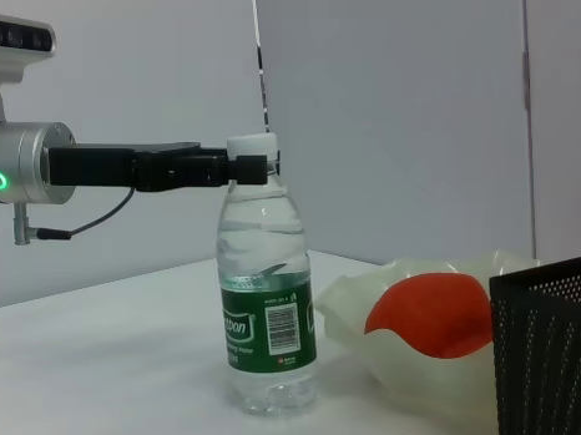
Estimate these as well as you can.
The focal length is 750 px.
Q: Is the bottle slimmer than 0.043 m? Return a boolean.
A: False
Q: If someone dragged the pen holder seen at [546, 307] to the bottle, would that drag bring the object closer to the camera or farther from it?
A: Farther
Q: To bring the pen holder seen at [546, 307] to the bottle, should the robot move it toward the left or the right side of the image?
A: Left
